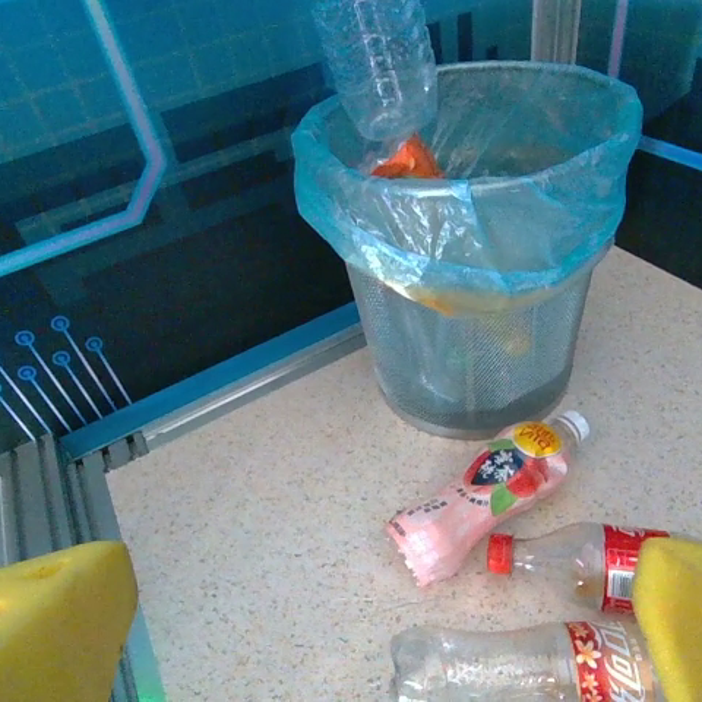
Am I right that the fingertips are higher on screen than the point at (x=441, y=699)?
yep
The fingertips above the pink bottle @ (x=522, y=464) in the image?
nope
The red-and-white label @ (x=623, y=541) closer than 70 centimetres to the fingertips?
yep
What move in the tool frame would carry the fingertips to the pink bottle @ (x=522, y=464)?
right 11.9 centimetres, down 21.3 centimetres, forward 31.2 centimetres
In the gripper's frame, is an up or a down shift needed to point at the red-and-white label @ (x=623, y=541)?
down
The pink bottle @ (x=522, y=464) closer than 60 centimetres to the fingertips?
yep
